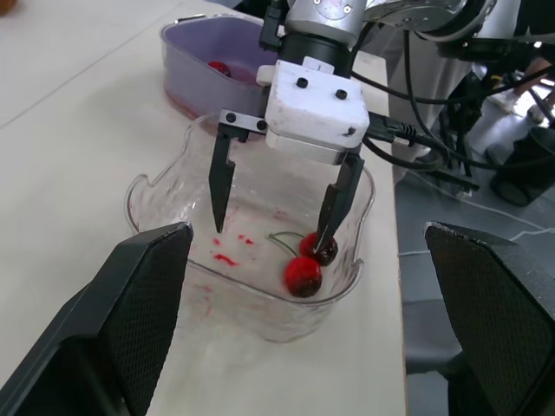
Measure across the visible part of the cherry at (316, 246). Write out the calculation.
Actual size: about 3.0 cm
Endpoints: (302, 239), (336, 256)
Size in the image = sqrt((336 - 302)^2 + (256 - 239)^2) = 38 px
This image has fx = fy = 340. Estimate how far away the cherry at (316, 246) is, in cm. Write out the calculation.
Depth = focal length * actual size / size in the image = 340 * 3.0 / 38 = 26.8 cm
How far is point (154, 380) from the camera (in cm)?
7.2
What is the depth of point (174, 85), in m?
0.357
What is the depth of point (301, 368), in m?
0.215
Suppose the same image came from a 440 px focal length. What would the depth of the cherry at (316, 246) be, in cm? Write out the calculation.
Depth = focal length * actual size / size in the image = 440 * 3.0 / 38 = 34.7 cm
